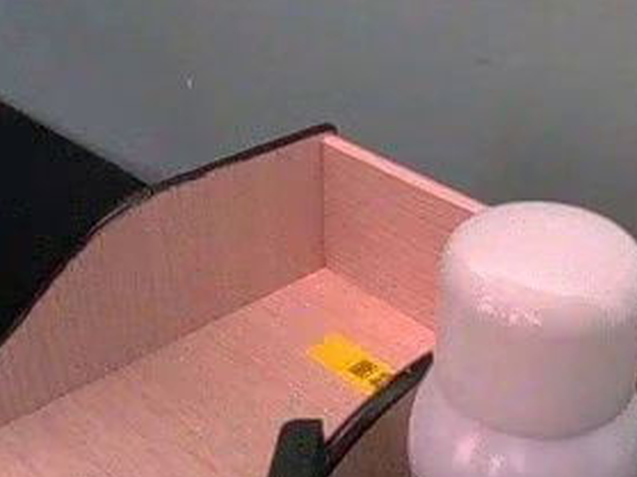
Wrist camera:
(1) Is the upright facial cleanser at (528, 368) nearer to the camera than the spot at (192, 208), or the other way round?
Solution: The upright facial cleanser at (528, 368).
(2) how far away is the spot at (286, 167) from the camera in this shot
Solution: 0.309 meters.
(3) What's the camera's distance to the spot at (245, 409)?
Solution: 0.278 meters.
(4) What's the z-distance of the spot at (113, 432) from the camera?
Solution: 0.272 meters.
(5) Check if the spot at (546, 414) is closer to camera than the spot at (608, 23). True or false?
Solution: True.
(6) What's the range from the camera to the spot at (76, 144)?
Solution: 0.632 meters.
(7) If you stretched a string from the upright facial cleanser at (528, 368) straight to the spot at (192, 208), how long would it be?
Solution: 0.171 meters.
